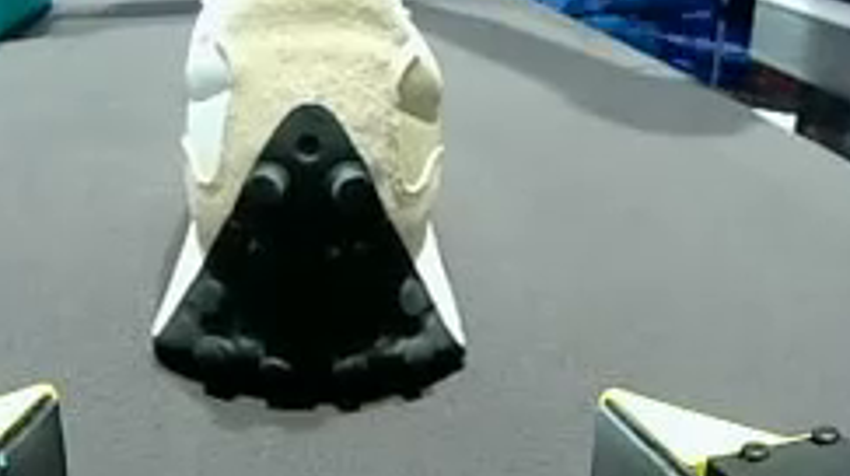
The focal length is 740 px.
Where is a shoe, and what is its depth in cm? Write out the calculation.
Location: (306, 295)
Edge pixels: (182, 154), (439, 186)
Apparent size = √((439 - 182)² + (186 - 154)²) = 259 px
Real size ≈ 7.1 cm
Depth = focal length · real size / apparent size = 740 · 7.1 / 259 = 20.3 cm
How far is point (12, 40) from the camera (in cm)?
62.9
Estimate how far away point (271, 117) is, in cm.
17.9
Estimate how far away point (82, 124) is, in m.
0.416
